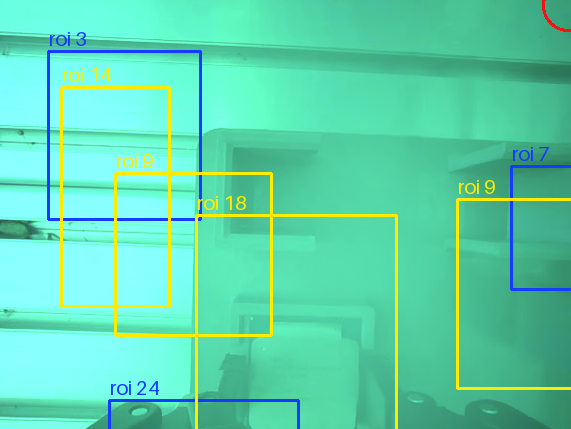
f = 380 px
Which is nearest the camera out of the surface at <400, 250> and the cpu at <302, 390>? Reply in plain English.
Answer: The cpu at <302, 390> is nearer.
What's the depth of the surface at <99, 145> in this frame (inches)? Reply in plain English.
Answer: The depth is 6.5 inches.
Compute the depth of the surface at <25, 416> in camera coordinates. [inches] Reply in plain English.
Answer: Close to 6.5 inches.
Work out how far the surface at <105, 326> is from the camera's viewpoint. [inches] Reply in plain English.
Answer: The depth is 6.5 inches.
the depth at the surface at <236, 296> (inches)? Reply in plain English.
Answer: Depth: 6.2 inches.
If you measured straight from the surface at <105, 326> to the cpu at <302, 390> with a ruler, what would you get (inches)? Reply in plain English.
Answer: Roughly 3.6 inches in a straight line.
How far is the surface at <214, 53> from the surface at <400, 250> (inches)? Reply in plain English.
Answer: My estimate is 4.6 inches.
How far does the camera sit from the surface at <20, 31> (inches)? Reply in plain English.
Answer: Roughly 6.4 inches from the viewpoint.
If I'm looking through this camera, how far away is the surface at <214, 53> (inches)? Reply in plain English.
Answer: It's about 6.5 inches away.
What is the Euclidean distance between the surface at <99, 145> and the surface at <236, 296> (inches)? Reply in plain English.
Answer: Roughly 3.5 inches.
